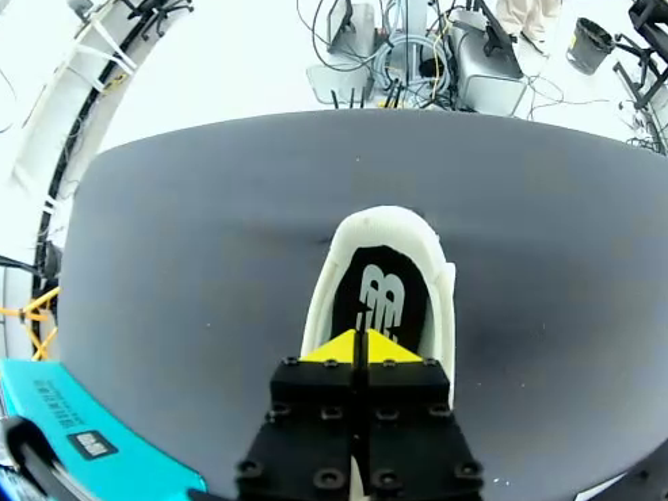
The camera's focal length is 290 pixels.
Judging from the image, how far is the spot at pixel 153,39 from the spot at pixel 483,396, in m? 3.491 m
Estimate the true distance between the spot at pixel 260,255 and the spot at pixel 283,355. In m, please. 0.089 m
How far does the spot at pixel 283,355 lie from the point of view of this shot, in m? 0.225 m
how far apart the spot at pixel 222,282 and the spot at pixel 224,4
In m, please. 2.823 m
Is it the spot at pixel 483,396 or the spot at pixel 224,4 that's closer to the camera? the spot at pixel 483,396
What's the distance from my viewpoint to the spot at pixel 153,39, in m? 1.902 m
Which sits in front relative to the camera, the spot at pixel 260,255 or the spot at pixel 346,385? the spot at pixel 346,385
